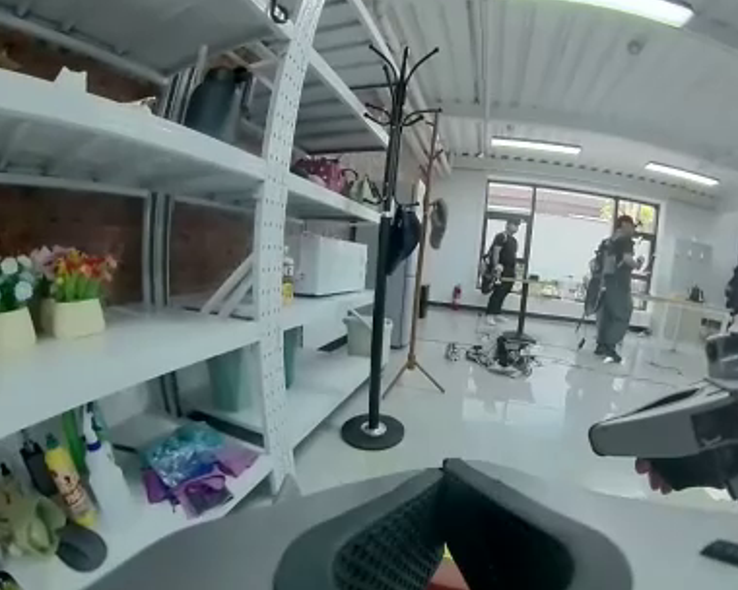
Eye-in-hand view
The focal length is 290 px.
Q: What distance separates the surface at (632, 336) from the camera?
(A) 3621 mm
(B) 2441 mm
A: (A)
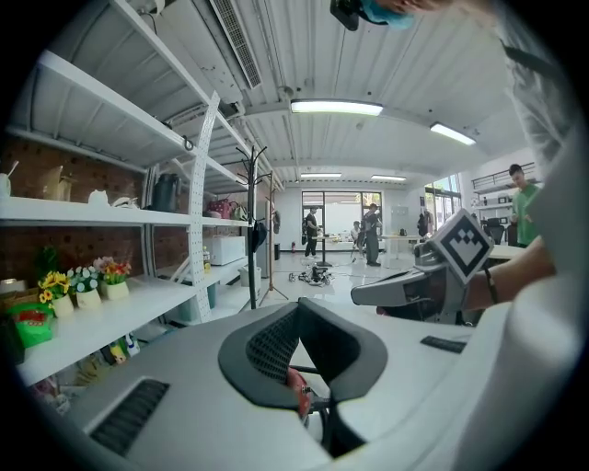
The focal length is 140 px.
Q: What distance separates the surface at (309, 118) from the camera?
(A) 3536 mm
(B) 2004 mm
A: (B)
